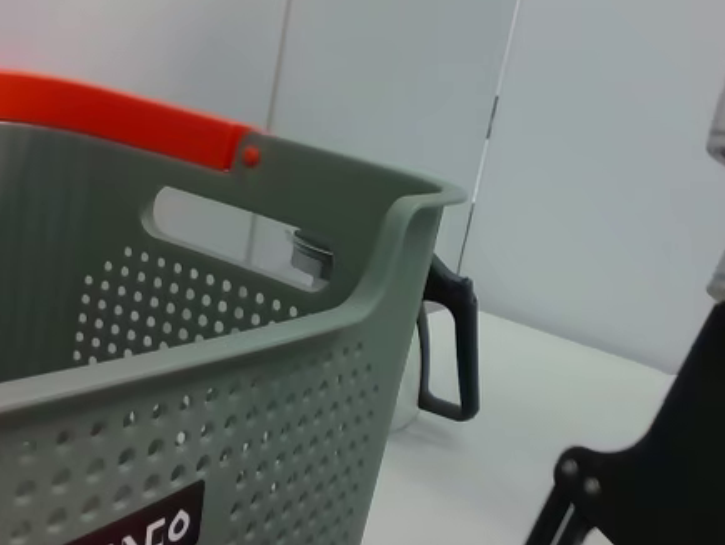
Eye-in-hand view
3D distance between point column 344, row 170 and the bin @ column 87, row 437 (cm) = 21.7
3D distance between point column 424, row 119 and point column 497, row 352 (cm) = 21.4
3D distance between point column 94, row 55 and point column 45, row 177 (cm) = 7.8
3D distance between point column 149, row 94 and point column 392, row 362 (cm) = 27.6
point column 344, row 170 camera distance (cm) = 43.5
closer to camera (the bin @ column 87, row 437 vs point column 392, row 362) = bin @ column 87, row 437
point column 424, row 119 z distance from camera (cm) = 87.5
